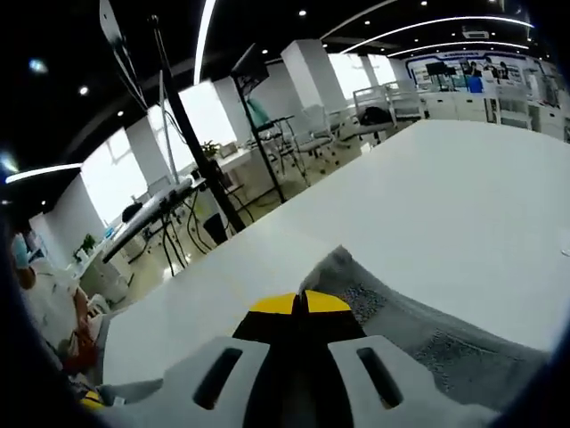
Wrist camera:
### Given the spot at (438, 150) and the spot at (209, 82), return the one farther from the camera.
the spot at (209, 82)

### Depth ordering question: the spot at (413, 346) in front of the spot at (402, 114) relative to the camera? True or false?
true

### Check if the spot at (197, 82) is closer to camera than the spot at (269, 86). True or false?
true

